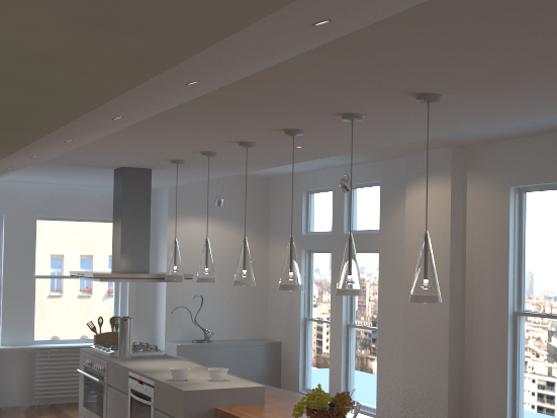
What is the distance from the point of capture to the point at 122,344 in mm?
7773

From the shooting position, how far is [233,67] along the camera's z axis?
320 cm

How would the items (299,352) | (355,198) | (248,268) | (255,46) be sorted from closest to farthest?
(255,46), (248,268), (355,198), (299,352)

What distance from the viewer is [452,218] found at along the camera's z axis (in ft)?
24.8

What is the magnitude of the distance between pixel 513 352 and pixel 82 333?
5.61m

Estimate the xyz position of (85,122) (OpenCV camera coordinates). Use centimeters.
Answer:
(-85, -38, 402)

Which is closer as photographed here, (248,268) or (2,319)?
(248,268)

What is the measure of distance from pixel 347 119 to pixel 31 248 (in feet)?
21.1

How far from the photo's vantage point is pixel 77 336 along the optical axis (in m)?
10.7

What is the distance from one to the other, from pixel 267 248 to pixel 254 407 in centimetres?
503

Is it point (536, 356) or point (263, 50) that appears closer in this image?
point (263, 50)

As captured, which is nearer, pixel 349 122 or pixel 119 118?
pixel 119 118

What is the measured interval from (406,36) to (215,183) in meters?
7.77

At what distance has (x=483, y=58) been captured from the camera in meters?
3.47

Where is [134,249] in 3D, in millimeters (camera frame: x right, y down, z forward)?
(-1297, 369, 8210)

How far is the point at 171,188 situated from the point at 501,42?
7691mm

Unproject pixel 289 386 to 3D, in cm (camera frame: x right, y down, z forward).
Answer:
(13, 207, 1044)

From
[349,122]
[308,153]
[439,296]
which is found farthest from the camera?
[308,153]

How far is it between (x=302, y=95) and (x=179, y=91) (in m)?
0.87

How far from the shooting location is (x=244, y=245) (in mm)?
6178

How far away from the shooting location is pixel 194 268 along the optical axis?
35.0 feet

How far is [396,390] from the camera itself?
8.39 meters

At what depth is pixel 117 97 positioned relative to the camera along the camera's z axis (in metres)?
3.10
